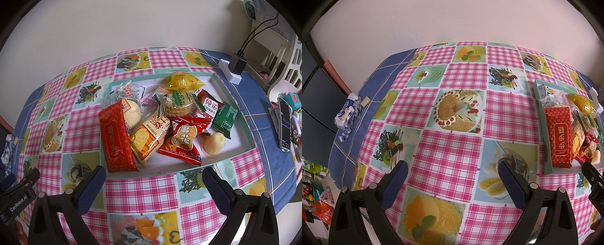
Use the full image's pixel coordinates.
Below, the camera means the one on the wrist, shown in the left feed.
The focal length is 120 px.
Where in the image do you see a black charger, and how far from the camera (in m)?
[235,66], 0.249 m

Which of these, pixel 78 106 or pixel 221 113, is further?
pixel 78 106

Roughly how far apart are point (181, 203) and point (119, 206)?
10.4 cm

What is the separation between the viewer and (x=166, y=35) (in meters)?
0.347

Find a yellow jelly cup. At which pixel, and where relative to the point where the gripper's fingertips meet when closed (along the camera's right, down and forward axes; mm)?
[181,82], offset (53, -132, 71)

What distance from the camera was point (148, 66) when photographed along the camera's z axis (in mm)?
335

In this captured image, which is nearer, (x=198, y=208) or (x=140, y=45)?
(x=198, y=208)

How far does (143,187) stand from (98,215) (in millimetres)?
104

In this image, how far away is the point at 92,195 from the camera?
0.075m

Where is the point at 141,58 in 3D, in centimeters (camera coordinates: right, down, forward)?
(-4.0, -26.6, 35.4)

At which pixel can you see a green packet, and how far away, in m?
[224,117], 0.200 m

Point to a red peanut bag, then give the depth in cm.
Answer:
[181,139], 16.3 cm

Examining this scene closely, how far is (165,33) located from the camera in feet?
1.123

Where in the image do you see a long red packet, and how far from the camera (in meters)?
(116, 139), 0.175 meters

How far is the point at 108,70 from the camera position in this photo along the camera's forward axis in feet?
1.117

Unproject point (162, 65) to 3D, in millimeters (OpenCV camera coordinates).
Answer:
(31, -218, 334)

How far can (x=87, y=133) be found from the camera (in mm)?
235

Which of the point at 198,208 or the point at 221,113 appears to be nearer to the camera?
the point at 198,208

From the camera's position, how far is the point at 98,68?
0.353 meters

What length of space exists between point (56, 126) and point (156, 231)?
35.9 cm

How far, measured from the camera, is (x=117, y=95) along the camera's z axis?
0.204 m

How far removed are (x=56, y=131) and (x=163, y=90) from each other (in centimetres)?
31.0

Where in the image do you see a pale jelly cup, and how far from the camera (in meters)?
(214, 145), 0.174 meters
